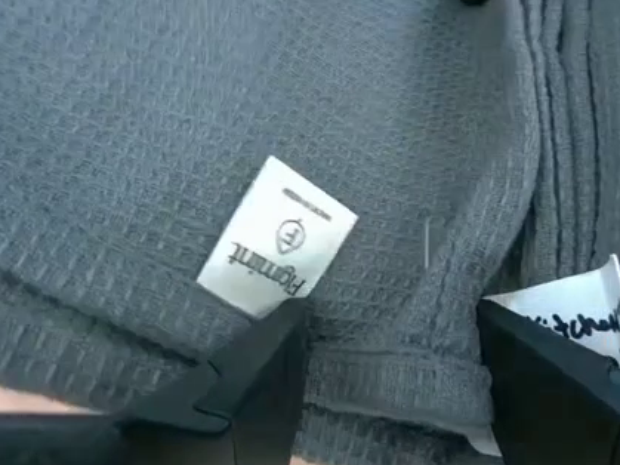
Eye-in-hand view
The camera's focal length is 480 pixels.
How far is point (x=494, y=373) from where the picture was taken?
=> about 0.087 m
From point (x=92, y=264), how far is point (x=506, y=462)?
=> about 0.088 m
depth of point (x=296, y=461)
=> about 0.113 m
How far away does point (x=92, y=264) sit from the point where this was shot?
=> about 0.099 m
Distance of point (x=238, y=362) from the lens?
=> about 0.074 m
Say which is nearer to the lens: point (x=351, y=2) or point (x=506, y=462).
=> point (x=506, y=462)
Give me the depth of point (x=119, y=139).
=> about 0.107 m
